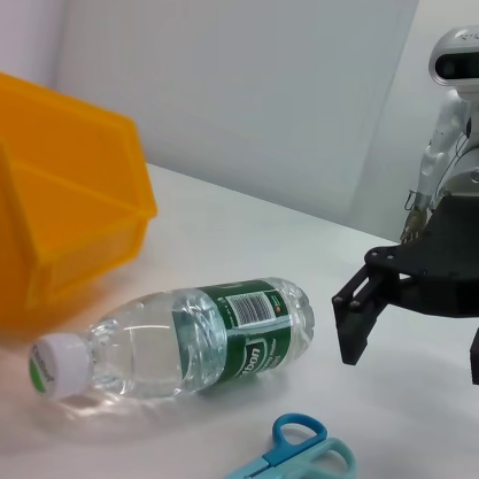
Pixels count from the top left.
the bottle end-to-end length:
177 mm
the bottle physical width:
58 mm
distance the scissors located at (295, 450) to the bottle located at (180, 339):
87 mm
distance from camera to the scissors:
381 mm
